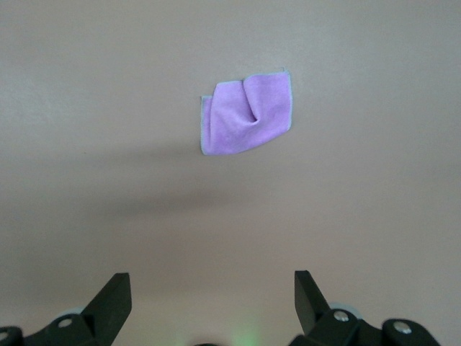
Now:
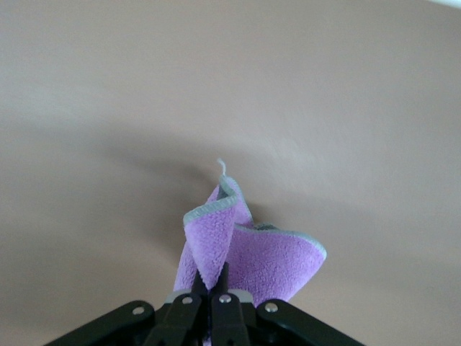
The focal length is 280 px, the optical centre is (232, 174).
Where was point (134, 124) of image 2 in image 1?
[141, 36]
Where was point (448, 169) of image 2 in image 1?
out of view
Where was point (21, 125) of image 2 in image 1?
[70, 66]
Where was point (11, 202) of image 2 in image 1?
[84, 120]
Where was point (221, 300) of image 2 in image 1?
on the gripper
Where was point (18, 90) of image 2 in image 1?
[58, 42]
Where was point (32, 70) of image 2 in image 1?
[61, 24]
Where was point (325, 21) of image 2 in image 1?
out of view
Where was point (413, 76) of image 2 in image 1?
out of view
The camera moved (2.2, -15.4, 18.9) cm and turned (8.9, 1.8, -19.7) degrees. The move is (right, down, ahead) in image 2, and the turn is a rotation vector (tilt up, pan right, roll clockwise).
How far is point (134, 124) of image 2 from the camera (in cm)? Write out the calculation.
Same point in image 1: (141, 36)
Lens distortion: small
With the camera's turn undone = (141, 36) rotated by (-8.9, -1.8, 19.7) degrees = (180, 63)
Shift in y = 63 - 124 = -61 px
Pixels from centre = 63 - 174 = -111 px
Depth = (focal length · move down - pixels from centre · move ahead) / shift = (280 · (-15.4) - (-111) · 18.9) / (-61) = (-4312 - (-2097.9)) / (-61) = -2214.1 / (-61) = 36.3 cm
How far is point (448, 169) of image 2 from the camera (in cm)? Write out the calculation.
Same point in image 1: out of view, so can't triangulate
Estimated depth ≈ 34.8 cm
